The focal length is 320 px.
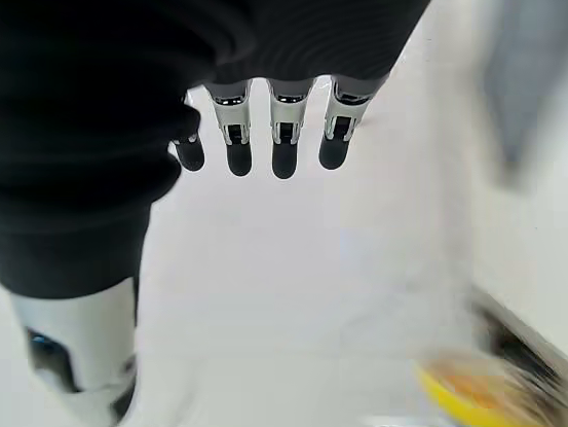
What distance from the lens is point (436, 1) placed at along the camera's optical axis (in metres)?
0.72

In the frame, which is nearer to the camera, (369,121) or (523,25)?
(523,25)

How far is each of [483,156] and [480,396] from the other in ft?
1.20

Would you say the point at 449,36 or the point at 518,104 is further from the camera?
the point at 449,36

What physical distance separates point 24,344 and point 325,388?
814 millimetres

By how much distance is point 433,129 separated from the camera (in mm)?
733

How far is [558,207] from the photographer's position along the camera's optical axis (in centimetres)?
30.2

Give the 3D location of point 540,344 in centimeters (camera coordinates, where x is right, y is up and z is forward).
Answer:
(28.2, -14.5, 36.9)

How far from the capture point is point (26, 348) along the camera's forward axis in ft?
2.66

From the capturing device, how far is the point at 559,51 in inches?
10.17

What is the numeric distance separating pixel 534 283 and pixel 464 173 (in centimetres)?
38.7

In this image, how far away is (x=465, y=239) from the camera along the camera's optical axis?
2.359 ft

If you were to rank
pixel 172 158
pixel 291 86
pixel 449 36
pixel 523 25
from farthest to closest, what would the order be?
pixel 449 36
pixel 523 25
pixel 291 86
pixel 172 158

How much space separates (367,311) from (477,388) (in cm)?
34.7

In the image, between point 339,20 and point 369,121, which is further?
point 369,121

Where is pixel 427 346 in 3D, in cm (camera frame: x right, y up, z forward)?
(32.4, -30.2, 74.3)

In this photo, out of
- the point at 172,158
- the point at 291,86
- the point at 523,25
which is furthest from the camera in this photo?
the point at 523,25

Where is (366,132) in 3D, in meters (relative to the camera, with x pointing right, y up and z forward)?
(0.191, 0.187, 0.778)

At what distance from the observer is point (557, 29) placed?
10.14 inches

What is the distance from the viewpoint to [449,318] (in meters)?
0.73

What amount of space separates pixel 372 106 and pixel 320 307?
495 millimetres

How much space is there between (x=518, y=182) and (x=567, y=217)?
119 mm

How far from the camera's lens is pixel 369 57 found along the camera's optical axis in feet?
0.26
